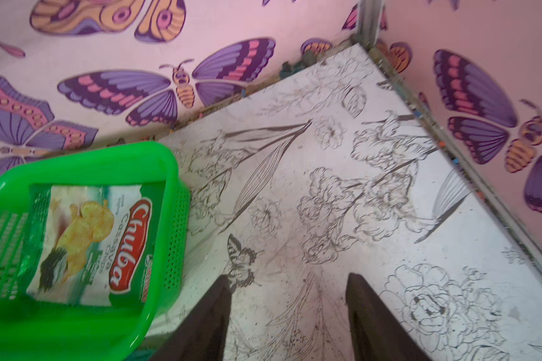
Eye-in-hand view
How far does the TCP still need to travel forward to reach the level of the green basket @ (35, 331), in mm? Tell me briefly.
Roughly 99 millimeters.
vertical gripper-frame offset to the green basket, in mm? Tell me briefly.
Just 224 millimeters down.
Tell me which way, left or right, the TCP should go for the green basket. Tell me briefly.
Left, that's it.
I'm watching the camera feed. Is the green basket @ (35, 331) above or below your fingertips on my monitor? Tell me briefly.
In the shot, the green basket @ (35, 331) is below the fingertips.
